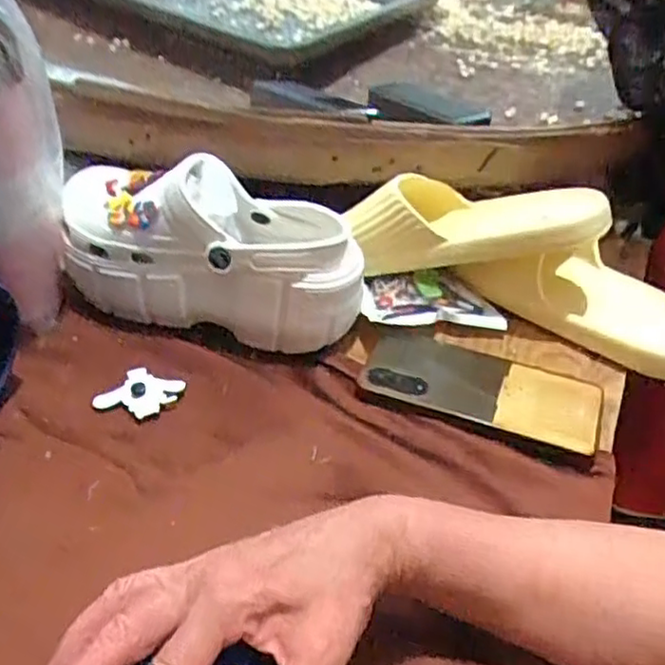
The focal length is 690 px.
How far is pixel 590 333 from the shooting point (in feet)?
1.710

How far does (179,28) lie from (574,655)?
82.4 cm

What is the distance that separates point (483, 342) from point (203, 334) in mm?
211

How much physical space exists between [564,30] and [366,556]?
0.918 meters

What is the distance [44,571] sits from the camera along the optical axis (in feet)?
1.245

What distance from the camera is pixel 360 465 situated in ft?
1.443

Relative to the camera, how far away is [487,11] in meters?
1.047

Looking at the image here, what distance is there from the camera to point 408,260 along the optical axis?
53.9 cm

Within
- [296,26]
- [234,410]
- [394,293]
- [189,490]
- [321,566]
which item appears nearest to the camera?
[321,566]

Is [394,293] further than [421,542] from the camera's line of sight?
Yes

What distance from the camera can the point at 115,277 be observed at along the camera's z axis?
0.510 metres

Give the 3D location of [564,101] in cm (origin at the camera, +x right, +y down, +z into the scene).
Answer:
(27.9, -27.8, 83.0)

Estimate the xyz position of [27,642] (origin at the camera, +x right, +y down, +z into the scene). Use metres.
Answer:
(-0.154, 0.157, 0.349)

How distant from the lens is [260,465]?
44.0 cm

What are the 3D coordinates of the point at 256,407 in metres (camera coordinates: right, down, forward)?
(-0.052, 0.051, 0.474)

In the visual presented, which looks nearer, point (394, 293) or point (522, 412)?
point (522, 412)

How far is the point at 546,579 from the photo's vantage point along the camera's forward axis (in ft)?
1.073

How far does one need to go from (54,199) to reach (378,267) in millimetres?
248

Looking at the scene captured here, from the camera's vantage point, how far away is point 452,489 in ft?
1.411

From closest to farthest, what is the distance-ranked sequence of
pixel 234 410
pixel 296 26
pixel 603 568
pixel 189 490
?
pixel 603 568
pixel 189 490
pixel 234 410
pixel 296 26

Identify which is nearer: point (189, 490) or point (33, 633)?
point (33, 633)

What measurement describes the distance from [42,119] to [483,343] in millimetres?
347

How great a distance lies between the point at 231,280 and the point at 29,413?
16.1 centimetres
